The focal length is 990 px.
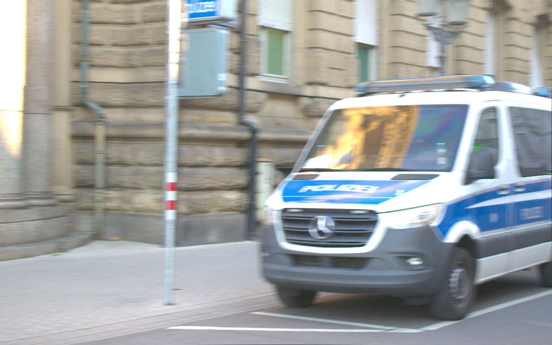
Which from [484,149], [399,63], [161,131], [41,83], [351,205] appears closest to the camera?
[351,205]

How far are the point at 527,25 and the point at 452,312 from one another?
2086 cm

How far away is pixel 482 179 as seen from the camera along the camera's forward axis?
948 centimetres

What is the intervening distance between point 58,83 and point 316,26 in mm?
6434

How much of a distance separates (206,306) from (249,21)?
8.06 metres

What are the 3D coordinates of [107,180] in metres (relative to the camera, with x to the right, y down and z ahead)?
(-2.79, 0.20, 16.45)

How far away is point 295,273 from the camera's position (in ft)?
30.1

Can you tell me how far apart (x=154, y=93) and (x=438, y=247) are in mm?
8515

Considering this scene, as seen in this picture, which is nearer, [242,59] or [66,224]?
[66,224]

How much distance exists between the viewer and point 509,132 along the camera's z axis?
1037 centimetres

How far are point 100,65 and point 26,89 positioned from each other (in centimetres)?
277

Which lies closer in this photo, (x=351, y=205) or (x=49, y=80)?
(x=351, y=205)

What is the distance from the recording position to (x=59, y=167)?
597 inches

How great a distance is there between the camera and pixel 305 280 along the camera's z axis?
881cm

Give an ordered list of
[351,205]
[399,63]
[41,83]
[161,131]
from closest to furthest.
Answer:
[351,205] < [41,83] < [161,131] < [399,63]

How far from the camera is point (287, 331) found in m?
8.98

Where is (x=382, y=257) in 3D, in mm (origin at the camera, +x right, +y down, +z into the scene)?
(970, 783, 8811)

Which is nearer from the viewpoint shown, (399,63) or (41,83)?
(41,83)

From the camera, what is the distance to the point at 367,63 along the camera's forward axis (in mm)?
20858

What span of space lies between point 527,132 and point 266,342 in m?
5.84

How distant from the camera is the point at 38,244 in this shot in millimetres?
14225

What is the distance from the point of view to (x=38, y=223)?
1420 centimetres

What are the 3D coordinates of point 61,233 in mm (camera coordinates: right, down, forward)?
(-3232, 977, 14973)
